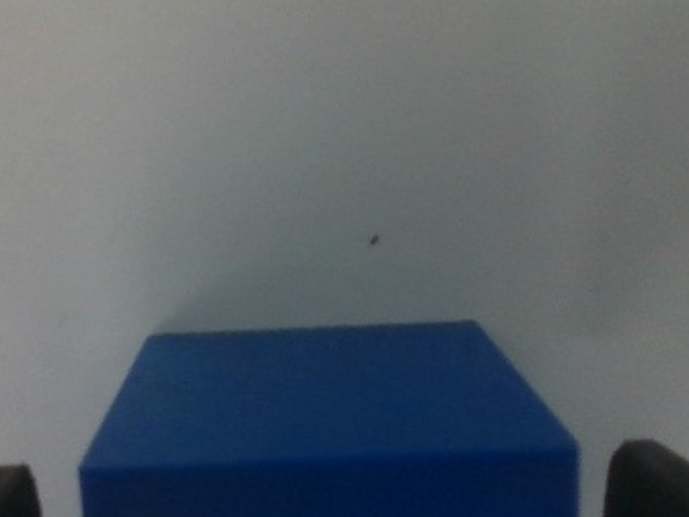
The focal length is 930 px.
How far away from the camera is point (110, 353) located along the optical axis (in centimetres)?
15.0

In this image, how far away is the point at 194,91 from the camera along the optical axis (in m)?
0.145

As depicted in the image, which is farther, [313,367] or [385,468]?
[313,367]

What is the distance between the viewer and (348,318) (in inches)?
5.93

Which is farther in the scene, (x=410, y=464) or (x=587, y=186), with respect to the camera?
(x=587, y=186)

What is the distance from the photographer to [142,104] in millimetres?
145

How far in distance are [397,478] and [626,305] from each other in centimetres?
7.0

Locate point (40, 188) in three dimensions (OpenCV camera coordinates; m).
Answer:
(-0.048, -0.011, 0.145)

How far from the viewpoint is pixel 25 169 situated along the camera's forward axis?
14.5 centimetres

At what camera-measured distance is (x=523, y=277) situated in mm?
152

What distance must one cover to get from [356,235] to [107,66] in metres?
0.047

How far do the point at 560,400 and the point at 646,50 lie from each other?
0.188ft

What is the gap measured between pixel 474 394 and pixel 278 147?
0.168 ft

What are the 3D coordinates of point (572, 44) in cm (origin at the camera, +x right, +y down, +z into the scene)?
(3.6, -3.3, 14.9)

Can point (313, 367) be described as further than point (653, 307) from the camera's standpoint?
No

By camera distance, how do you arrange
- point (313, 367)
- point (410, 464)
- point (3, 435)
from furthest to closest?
point (3, 435) > point (313, 367) > point (410, 464)

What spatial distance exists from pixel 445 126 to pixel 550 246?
0.084ft

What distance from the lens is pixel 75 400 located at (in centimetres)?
15.0

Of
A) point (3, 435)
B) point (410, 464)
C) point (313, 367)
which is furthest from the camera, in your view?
point (3, 435)

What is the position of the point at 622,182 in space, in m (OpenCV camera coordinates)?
(0.044, -0.012, 0.152)

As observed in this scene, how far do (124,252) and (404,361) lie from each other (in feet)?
0.159

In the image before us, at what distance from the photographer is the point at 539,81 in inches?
5.86

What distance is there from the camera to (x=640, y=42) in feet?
0.491
